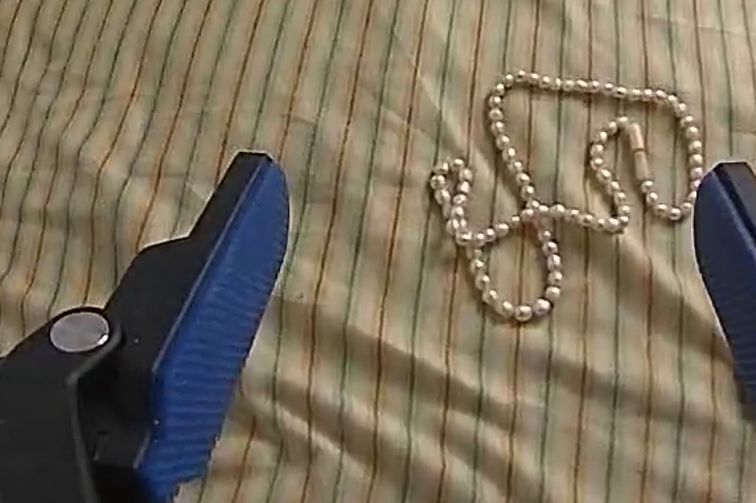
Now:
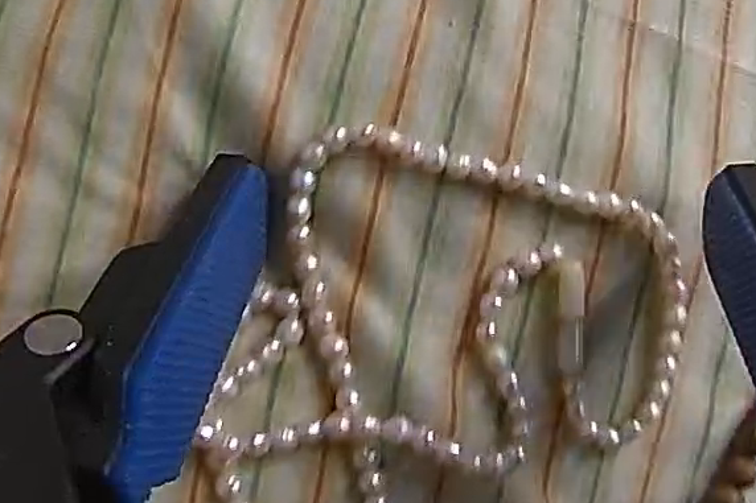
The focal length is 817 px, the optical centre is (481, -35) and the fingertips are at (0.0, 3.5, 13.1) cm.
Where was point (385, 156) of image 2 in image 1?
[531, 85]
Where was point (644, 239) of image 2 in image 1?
[669, 109]
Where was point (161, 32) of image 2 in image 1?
[414, 51]
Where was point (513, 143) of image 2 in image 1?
[592, 74]
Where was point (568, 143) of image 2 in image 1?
[620, 71]
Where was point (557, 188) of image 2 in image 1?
[618, 90]
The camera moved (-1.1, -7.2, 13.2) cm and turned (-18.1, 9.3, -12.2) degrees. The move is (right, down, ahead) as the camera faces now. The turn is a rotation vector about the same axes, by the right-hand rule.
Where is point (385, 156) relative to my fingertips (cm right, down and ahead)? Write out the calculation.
Same point in image 1: (531, 85)
Lens distortion: small
Without the rotation = (531, 85) rotated by (18.1, -9.3, 12.2) degrees = (399, -180)
Parallax in y = -180 - 156 = -336 px
Pixels from centre = -180 - (-35) = -145 px
Depth = (focal length · move down - pixels from centre · move ahead) / parallax = (817 · (-7.2) - (-145) · 13.2) / (-336) = (-5882.4 - (-1914)) / (-336) = -3968.4 / (-336) = 11.8 cm
Right of the camera = (x - centre x) · depth / focal length = (385 - 481) · 11.8 / 817 = -1.4 cm
Down from the camera = (y - centre y) · depth / focal length = (156 - (-35)) · 11.8 / 817 = 2.8 cm
Offset = (right, down, depth) - fingertips = (-1.4, 2.8, 11.8) - (0.0, 3.5, 13.1) = (-1.4, -0.7, -1.3) cm
Between the fingers? yes
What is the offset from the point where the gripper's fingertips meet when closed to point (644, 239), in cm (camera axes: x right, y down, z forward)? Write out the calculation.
Same point in image 1: (669, 109)
Lens distortion: large, but it mostly cancels out here
Without the rotation = (669, 109) rotated by (18.1, -9.3, 12.2) degrees = (526, -129)
Parallax in y = -129 - 239 = -368 px
Pixels from centre = -129 - (-35) = -94 px
Depth = (focal length · move down - pixels from centre · move ahead) / parallax = (817 · (-7.2) - (-94) · 13.2) / (-368) = (-5882.4 - (-1240.8)) / (-368) = -4641.6 / (-368) = 12.6 cm
Right of the camera ≈ 2.7 cm
Down from the camera ≈ 4.5 cm
Offset = (right, down, depth) - fingertips = (2.7, 4.5, 12.6) - (0.0, 3.5, 13.1) = (2.7, 1.0, -0.5) cm
Between the fingers? maybe
